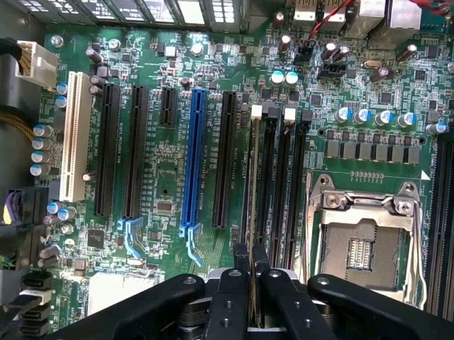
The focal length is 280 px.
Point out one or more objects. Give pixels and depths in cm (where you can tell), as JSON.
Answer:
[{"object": "green motherboard", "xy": [163, 188], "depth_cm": 19.3}, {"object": "slim green ram stick", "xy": [253, 177]}]

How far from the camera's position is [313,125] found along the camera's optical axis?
0.187 m

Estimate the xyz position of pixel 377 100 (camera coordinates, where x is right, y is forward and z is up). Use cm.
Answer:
(10.0, 18.4, 4.9)

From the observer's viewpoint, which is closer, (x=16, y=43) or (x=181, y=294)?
(x=181, y=294)

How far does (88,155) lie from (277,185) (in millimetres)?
132

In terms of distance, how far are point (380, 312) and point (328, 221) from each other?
98mm

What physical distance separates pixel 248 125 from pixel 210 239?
0.082 m

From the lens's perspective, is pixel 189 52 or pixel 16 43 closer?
pixel 16 43

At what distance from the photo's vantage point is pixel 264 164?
0.185 m

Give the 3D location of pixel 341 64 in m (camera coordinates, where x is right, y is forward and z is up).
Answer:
(0.073, 0.176, 0.069)

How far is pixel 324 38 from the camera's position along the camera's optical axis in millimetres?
185

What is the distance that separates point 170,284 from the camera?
99 mm

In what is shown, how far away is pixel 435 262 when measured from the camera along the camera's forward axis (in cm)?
18.1

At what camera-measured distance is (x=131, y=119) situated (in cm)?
18.5

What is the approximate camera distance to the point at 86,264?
0.196 metres

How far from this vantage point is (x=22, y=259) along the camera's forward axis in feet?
0.582

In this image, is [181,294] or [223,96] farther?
[223,96]

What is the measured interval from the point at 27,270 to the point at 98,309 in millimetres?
59
